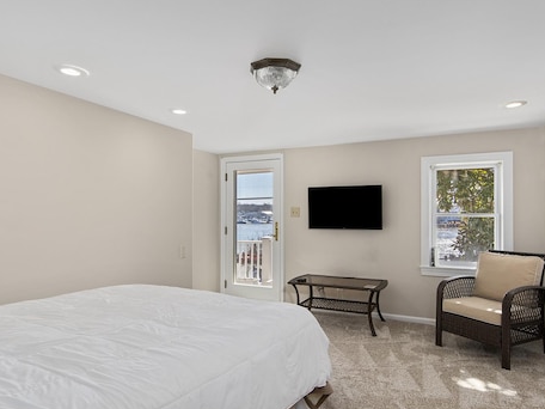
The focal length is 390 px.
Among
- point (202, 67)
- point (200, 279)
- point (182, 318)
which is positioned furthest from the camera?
point (200, 279)

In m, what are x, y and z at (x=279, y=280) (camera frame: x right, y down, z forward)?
(0.09, 1.04, 5.35)

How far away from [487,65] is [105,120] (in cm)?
287

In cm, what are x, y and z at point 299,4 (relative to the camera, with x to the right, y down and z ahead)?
(12, -89, 175)

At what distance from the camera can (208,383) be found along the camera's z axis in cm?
140

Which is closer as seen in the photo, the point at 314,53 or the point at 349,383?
the point at 314,53

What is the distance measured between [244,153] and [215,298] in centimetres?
339

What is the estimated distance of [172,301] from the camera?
2.40m

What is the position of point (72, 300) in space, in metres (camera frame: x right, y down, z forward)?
(-1.24, 0.60, 2.44)

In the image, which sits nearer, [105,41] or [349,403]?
[105,41]

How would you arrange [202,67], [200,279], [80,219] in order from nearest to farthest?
[202,67]
[80,219]
[200,279]

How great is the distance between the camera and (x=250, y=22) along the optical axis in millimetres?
1911

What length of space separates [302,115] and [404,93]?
967 millimetres

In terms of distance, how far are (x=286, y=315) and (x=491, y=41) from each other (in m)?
1.83

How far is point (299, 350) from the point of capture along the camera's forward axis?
2.02m

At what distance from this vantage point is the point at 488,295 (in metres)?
3.74

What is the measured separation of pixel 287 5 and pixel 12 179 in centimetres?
212

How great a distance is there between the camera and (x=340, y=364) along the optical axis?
325 centimetres

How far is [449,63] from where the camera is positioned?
2.39 meters

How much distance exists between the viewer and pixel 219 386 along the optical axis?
1.44 m

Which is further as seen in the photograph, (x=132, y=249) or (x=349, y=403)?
(x=132, y=249)

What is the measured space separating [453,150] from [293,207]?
2.07 m

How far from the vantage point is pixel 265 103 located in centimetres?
327
